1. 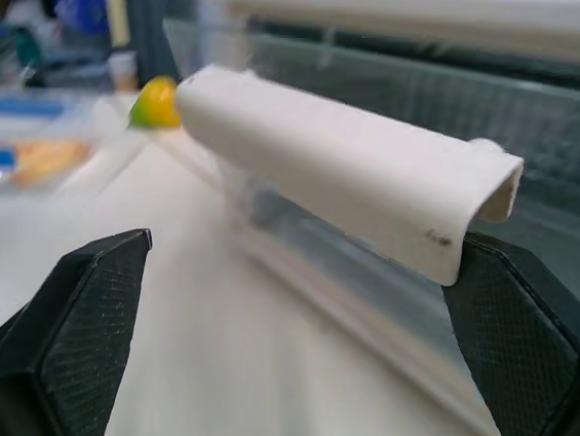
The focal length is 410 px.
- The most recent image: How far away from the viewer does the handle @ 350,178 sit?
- 10.7cm
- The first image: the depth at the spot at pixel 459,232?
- 8.5cm
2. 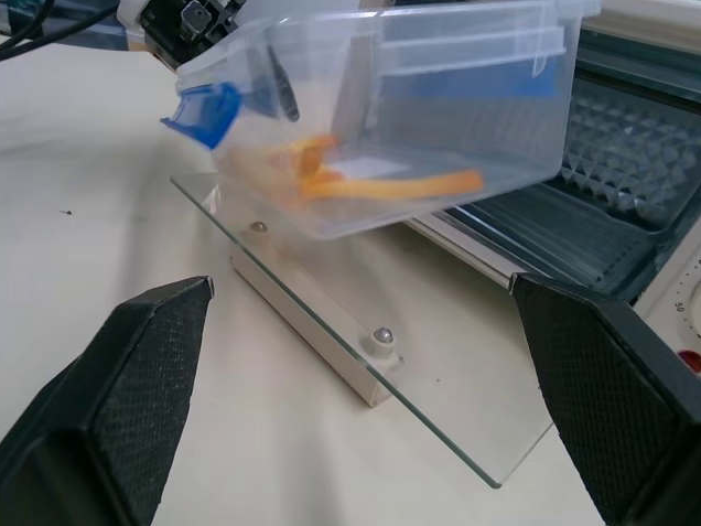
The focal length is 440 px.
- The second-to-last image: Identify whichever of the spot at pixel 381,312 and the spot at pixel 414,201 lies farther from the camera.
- the spot at pixel 381,312
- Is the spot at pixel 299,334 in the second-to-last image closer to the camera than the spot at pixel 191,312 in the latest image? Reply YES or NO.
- NO
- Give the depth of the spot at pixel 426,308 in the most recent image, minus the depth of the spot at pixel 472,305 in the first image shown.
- 19.3cm
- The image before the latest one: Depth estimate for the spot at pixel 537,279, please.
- 6.9cm
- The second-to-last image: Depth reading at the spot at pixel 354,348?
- 24.8cm
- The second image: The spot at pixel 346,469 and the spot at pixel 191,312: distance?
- 11.5cm
